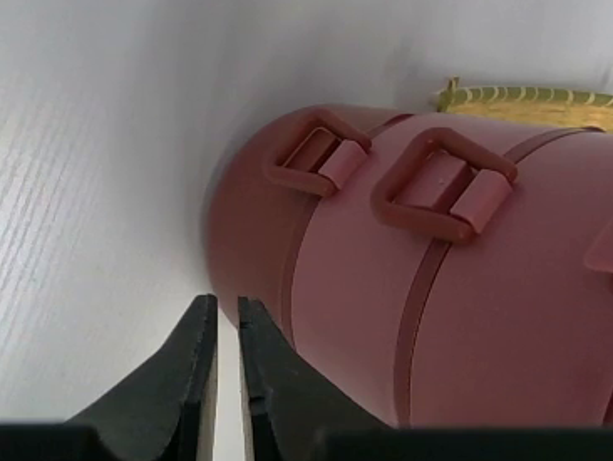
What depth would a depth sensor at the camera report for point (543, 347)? Roughly 16.5 centimetres.
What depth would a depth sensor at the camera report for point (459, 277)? Roughly 18.7 centimetres.
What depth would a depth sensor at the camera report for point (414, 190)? Roughly 20.5 centimetres.
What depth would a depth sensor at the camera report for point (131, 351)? Roughly 34.0 centimetres.
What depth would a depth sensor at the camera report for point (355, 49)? Roughly 37.4 centimetres.
